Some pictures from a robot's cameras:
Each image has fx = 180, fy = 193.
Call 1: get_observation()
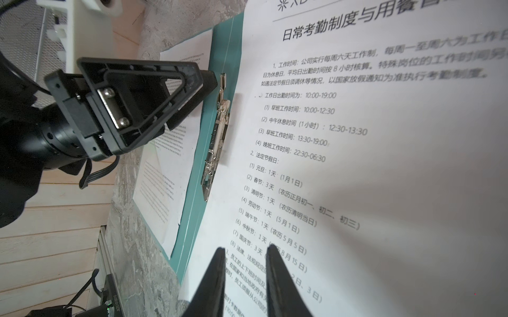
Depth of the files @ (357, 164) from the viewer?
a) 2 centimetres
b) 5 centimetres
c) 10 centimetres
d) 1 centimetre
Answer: c
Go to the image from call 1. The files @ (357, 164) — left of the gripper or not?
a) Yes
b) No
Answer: b
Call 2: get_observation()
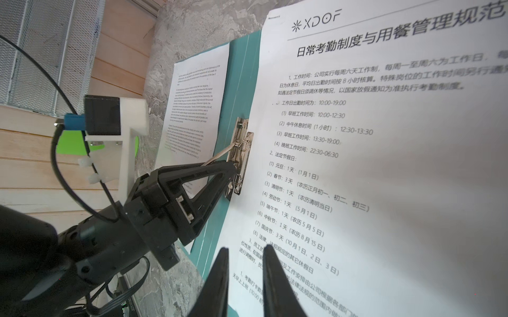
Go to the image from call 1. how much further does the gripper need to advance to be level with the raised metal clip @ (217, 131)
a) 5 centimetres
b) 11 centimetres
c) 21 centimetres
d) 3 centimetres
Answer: b
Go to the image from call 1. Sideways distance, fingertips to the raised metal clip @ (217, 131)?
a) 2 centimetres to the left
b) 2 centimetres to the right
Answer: a
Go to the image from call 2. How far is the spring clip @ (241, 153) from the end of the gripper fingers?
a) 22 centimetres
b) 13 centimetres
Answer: b
